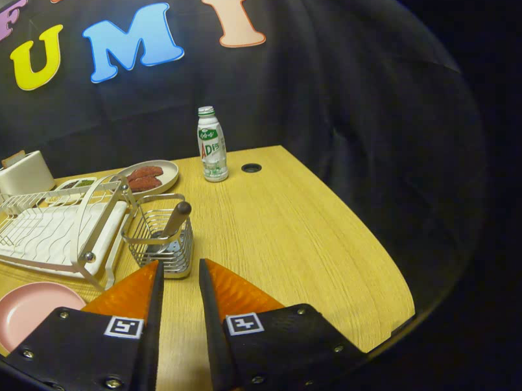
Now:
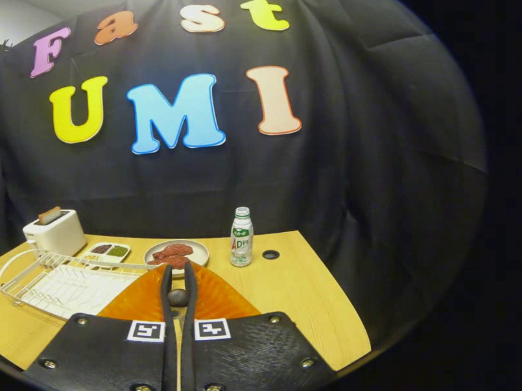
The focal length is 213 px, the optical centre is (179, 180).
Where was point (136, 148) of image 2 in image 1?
[95, 78]
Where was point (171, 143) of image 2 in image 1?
[129, 65]
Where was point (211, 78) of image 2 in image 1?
[165, 5]
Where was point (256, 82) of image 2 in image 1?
[212, 6]
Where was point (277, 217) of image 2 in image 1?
[254, 133]
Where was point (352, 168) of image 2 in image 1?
[330, 83]
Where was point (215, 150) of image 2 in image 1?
[175, 66]
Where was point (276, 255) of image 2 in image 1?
[258, 168]
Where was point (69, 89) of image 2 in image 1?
[28, 43]
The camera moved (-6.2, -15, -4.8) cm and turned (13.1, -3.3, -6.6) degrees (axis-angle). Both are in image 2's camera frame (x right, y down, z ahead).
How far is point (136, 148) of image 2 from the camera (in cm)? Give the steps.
Match in image 1: (95, 78)
Lens distortion: too large to triangulate
Depth: about 77.4 cm
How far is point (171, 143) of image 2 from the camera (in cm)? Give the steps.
Match in image 1: (129, 65)
Lens distortion: too large to triangulate
Depth: about 74.7 cm
